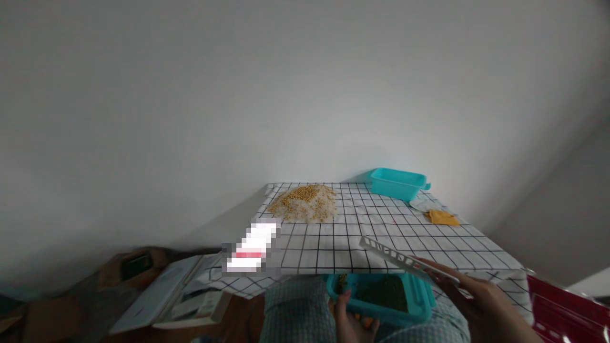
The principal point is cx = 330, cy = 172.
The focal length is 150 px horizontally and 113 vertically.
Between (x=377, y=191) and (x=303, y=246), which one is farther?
(x=377, y=191)

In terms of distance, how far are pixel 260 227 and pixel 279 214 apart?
0.083m

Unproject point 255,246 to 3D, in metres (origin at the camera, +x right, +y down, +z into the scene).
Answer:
(-0.193, 0.251, 0.387)

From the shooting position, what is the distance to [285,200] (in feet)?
1.725

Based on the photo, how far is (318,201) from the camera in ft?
1.691

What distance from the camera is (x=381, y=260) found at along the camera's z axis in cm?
33.3

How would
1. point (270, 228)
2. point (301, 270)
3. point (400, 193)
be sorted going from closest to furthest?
point (301, 270)
point (270, 228)
point (400, 193)

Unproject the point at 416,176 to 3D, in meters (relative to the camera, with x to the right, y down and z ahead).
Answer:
(0.336, 0.019, 0.586)

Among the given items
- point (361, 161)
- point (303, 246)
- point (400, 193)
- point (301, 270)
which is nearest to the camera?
point (301, 270)

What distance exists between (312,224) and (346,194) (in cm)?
22.0

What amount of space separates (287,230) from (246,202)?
0.474m

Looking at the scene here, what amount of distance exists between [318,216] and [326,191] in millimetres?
160

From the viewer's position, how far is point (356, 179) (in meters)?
0.708

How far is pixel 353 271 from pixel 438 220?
0.325 meters

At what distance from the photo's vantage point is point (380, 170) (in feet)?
2.139

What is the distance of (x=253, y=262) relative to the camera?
32.7 centimetres

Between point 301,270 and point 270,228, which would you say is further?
point 270,228

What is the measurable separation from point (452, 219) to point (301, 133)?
27.07 inches

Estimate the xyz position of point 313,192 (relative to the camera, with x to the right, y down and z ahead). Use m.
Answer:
(-0.064, 0.100, 0.571)

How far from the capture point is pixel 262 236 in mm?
401

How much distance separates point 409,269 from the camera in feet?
0.849

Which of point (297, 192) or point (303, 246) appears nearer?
point (303, 246)

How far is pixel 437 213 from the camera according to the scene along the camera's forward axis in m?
0.484
